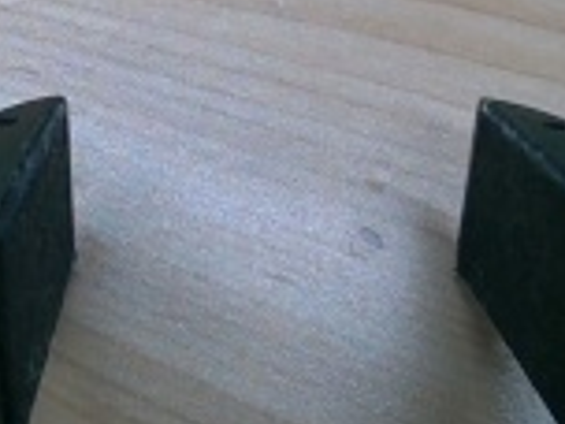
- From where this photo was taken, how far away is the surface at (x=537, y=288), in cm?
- 8.2 cm
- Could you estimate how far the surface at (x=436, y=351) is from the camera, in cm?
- 10.6 cm
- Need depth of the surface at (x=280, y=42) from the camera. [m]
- 0.123 m
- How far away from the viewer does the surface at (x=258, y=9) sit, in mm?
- 126 mm
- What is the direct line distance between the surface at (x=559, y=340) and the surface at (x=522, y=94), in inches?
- 2.1 in
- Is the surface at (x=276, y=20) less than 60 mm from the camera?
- No
